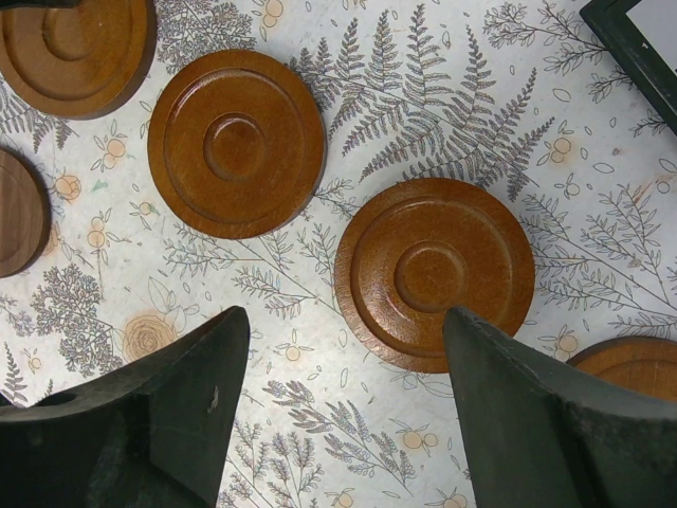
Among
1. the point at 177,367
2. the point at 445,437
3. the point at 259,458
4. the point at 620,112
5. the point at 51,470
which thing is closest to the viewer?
the point at 51,470

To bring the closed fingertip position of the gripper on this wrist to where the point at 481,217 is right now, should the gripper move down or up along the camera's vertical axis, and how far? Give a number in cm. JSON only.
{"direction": "up", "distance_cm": 4.0}

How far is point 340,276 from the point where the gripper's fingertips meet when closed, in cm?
11.6

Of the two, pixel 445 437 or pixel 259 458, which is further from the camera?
pixel 259 458

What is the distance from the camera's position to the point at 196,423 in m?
0.10

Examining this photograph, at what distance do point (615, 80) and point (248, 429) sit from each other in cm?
29.5

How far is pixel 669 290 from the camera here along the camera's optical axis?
24.0 centimetres

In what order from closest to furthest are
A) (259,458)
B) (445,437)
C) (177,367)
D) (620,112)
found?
1. (177,367)
2. (620,112)
3. (445,437)
4. (259,458)

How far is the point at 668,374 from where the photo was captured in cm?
23.5

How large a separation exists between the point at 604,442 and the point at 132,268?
0.977 feet

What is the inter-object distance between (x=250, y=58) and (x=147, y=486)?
24.1 centimetres

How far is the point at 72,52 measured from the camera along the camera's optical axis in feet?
0.95

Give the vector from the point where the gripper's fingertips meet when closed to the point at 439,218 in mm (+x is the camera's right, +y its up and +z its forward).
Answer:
(53, 39, 102)

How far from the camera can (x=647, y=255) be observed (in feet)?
0.79

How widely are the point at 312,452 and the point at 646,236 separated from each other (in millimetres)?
231

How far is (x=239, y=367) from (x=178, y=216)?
0.550ft

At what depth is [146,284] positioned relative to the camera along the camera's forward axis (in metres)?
0.30

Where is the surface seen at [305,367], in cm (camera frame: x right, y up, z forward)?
(-2.1, -7.1, 28.4)

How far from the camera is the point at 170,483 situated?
3.35 inches

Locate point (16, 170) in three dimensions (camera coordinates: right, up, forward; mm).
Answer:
(-213, 55, 304)

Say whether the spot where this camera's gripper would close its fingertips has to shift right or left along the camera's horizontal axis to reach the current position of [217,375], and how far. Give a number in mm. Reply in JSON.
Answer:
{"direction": "left", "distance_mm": 32}

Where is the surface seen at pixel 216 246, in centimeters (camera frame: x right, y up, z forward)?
(-7.6, 0.5, 28.8)

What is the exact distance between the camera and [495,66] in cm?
24.8

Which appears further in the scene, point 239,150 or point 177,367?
point 239,150

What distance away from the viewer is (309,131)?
0.852 feet

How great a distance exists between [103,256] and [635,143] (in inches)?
12.83

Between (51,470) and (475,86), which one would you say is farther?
(475,86)
